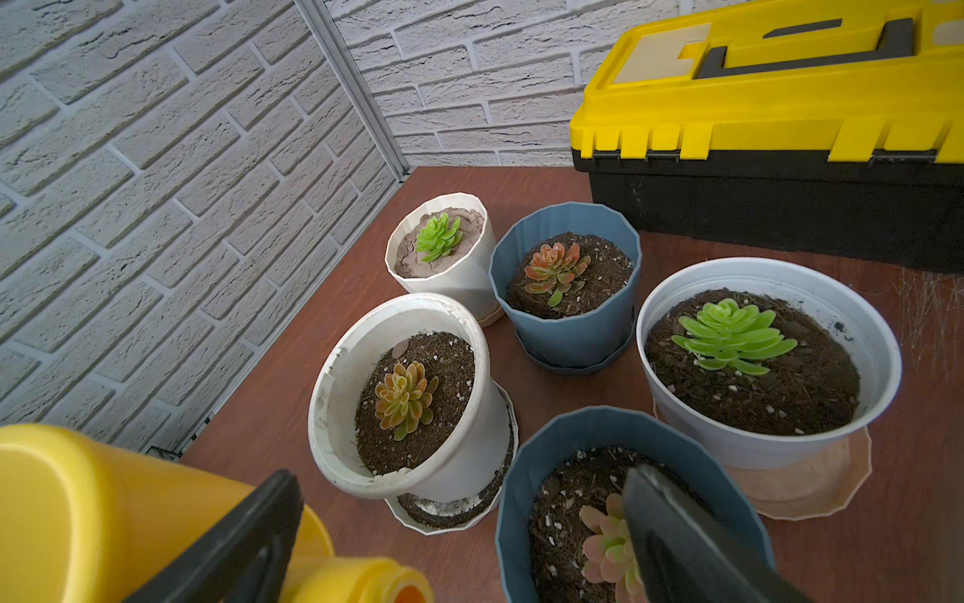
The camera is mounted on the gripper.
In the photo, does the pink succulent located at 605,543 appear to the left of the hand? No.
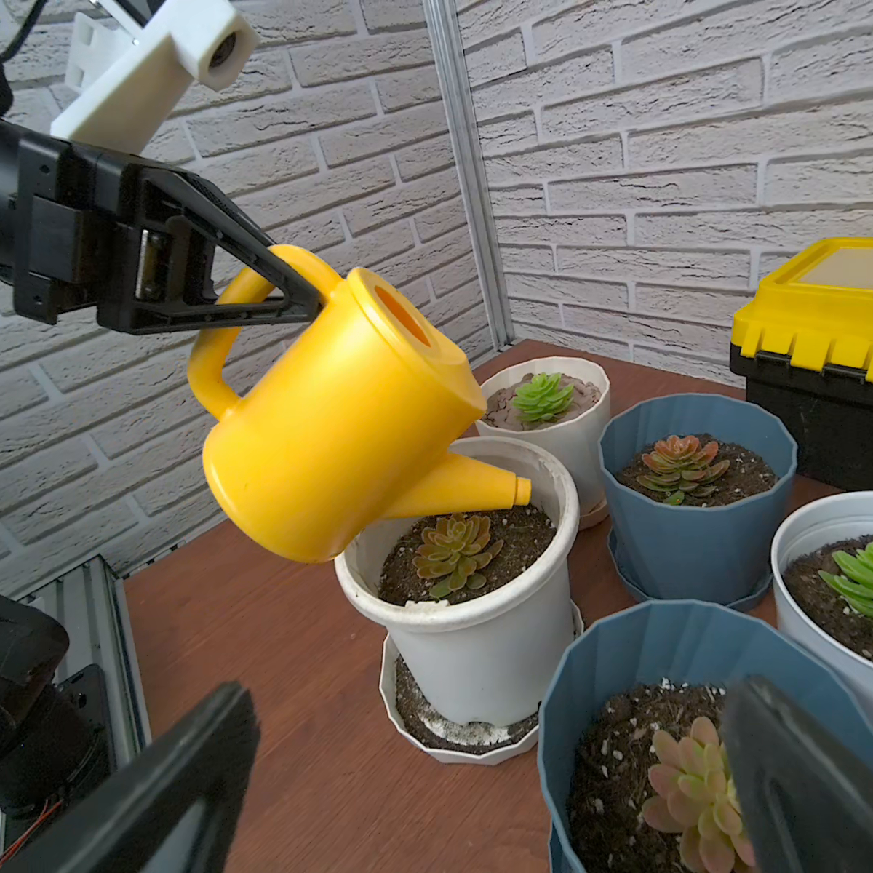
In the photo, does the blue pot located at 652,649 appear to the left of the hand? No.
